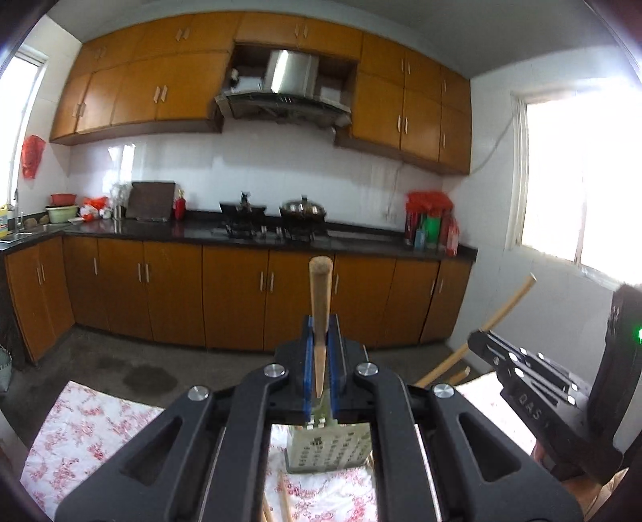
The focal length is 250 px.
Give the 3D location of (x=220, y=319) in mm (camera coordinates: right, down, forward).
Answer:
(-587, 343, 1360)

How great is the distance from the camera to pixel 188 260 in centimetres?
122.8

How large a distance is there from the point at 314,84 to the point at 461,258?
1.644 metres

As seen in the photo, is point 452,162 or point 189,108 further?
point 452,162

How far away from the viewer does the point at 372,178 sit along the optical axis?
1927 mm

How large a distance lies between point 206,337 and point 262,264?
1.954 feet

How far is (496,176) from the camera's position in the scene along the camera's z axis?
56.81 inches

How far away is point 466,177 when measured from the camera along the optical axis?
1780mm

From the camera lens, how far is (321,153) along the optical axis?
178.9 cm

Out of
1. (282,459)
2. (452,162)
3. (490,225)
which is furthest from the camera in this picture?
(452,162)

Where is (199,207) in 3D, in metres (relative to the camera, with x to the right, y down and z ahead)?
(-0.906, -0.414, 1.677)

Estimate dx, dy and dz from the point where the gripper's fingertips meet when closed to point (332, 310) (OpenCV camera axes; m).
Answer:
(0.080, 0.264, 1.378)

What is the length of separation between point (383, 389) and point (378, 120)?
1.753m

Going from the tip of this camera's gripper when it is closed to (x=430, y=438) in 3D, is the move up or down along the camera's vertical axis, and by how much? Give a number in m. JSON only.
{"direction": "down", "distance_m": 0.022}

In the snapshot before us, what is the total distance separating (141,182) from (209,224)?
71.7 centimetres

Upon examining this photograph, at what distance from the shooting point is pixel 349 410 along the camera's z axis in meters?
0.069

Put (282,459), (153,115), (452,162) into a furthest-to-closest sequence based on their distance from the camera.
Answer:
(452,162), (153,115), (282,459)

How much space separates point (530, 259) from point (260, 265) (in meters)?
1.720

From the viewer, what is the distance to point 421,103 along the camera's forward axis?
1.475 metres

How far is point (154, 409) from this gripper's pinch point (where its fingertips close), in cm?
44.0

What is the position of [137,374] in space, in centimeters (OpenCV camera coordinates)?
(-105.0, 64.7, 101.8)

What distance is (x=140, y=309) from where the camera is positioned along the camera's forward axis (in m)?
1.218

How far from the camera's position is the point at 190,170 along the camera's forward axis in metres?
1.593

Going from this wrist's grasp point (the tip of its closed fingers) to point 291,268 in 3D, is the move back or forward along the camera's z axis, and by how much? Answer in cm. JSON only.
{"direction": "forward", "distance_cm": 124.8}

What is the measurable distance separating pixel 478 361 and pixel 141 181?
297.3cm

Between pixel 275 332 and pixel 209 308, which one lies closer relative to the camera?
pixel 209 308

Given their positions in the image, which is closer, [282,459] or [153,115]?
[282,459]
